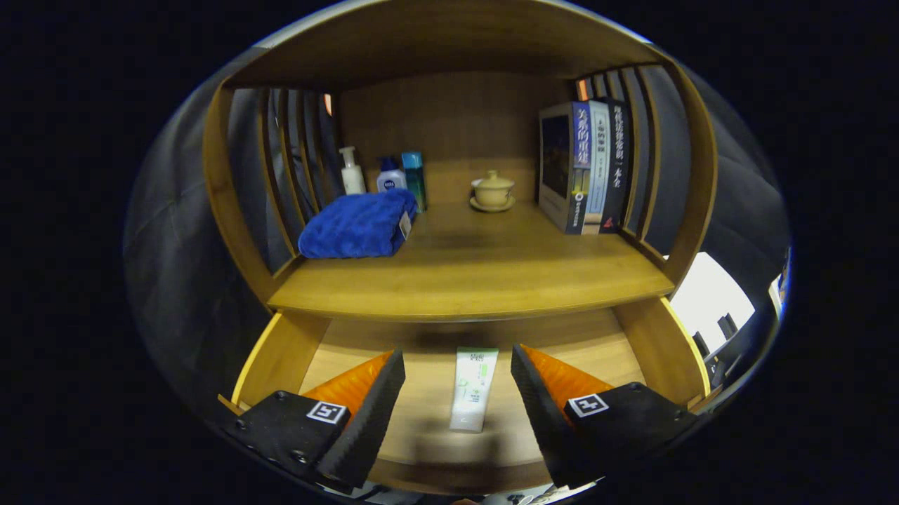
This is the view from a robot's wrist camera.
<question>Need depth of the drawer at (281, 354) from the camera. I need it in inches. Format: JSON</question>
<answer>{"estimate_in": 9.1}</answer>
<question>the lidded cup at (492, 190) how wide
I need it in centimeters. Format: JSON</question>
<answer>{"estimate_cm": 8.1}</answer>
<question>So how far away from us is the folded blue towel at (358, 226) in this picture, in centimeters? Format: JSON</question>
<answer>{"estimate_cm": 31.5}</answer>
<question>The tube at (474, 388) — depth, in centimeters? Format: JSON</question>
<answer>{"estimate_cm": 24.9}</answer>
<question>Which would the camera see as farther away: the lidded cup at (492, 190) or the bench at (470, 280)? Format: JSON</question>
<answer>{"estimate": "lidded cup"}</answer>
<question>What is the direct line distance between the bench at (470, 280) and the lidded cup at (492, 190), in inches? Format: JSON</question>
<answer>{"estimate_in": 9.5}</answer>
